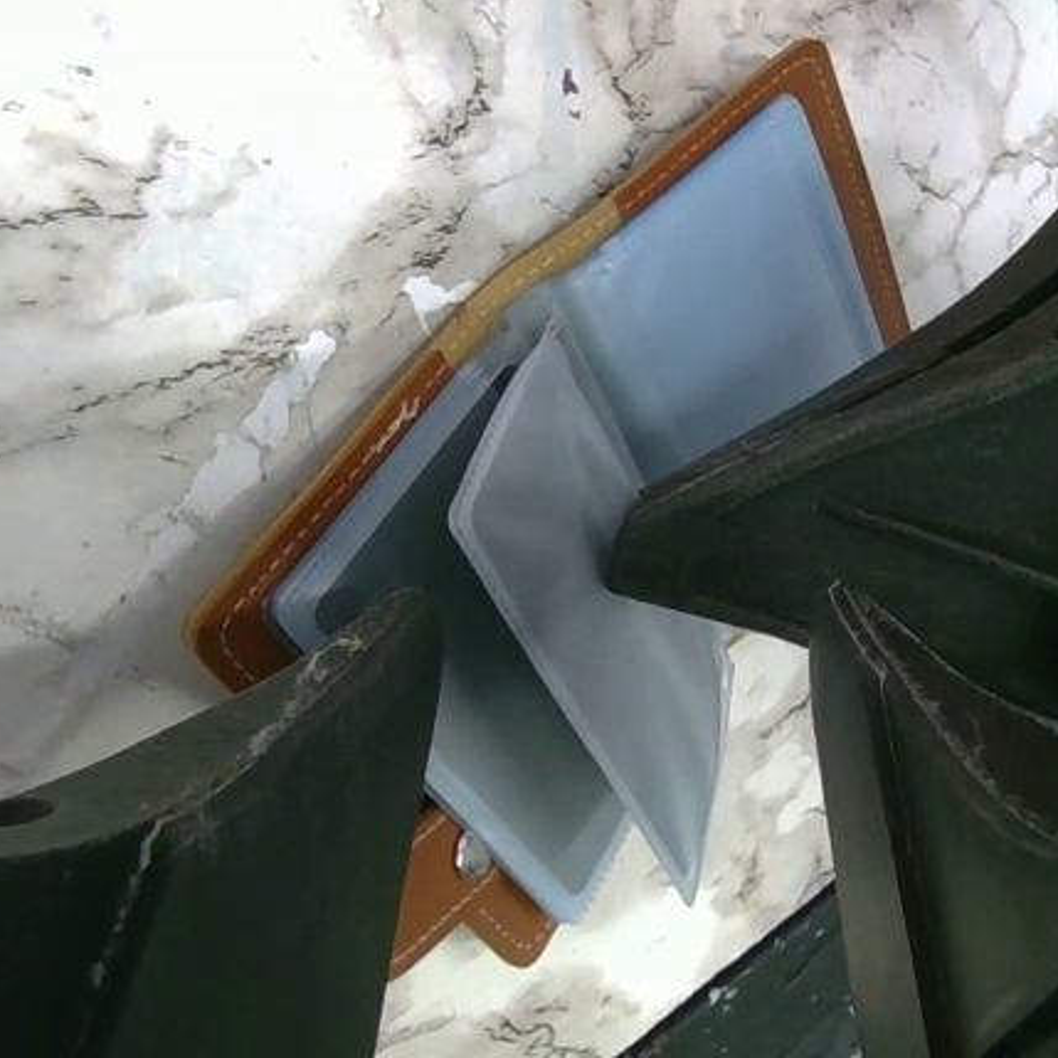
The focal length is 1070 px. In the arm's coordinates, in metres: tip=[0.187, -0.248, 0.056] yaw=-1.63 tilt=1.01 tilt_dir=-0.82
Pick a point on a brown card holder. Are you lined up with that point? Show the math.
Brown card holder: pixel (484, 903)
Spot straight below the gripper: (556, 590)
Error right in the image ≈ 0.002 m
Error up in the image ≈ -0.064 m
Image right, in the arm's axes = (cos(yaw), sin(yaw)) = (cos(-1.63), sin(-1.63)) = (-0.059, -0.998)
Image up, in the arm's axes = (-sin(yaw), cos(yaw)) = (0.998, -0.059)
Move = error right × image right + error up × image up = 0.002 × (-0.059, -0.998) + (-0.064) × (0.998, -0.059) = (-0.064, 0.002) m
Target = tip + move = (0.187, -0.248) + (-0.064, 0.002) = (0.123, -0.246) m
Length of the move = √((-0.064)² + 0.002²) = 0.064 m
Lined up (within 0.02 m)? 0.064 ≥ 0.02, so no
